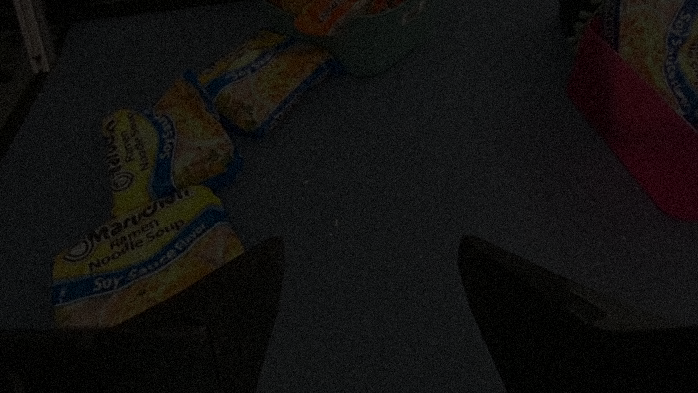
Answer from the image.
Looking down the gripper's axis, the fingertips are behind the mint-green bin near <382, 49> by 0.29 m.
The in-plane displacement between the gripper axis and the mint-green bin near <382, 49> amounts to 0.02 m to the right and 0.07 m up.
